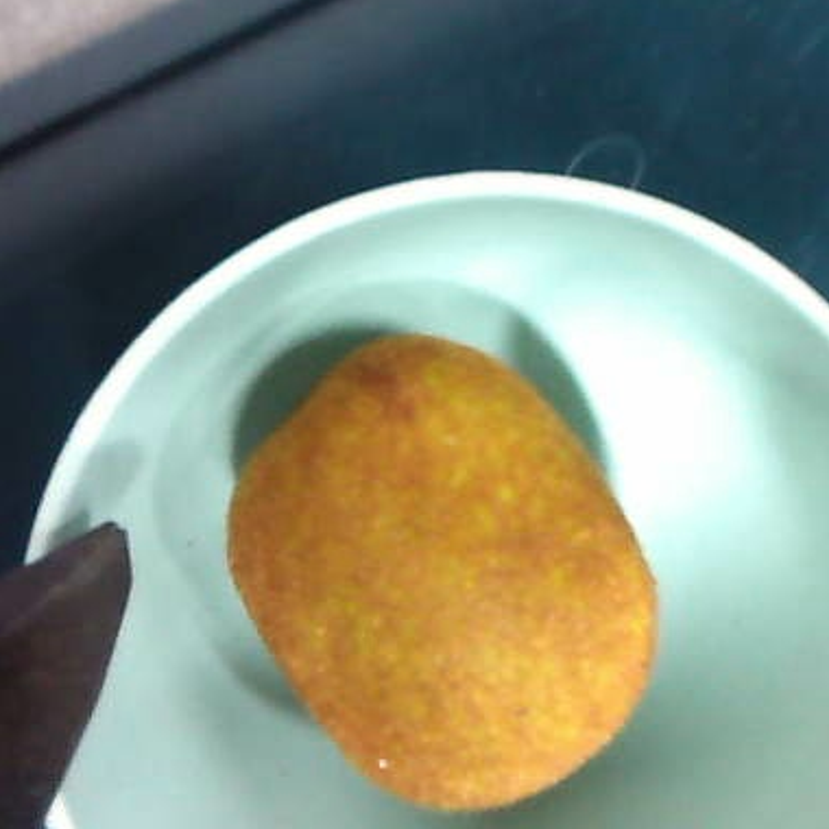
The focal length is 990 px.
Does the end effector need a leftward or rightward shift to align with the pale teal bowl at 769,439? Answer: Right
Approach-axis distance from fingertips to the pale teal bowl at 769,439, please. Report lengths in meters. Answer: 0.04 meters
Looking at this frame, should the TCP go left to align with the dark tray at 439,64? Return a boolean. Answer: True
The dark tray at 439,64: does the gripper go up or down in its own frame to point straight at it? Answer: Up
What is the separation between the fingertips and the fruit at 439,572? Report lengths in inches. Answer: 1 inch
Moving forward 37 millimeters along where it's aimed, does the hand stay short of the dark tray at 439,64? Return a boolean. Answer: True
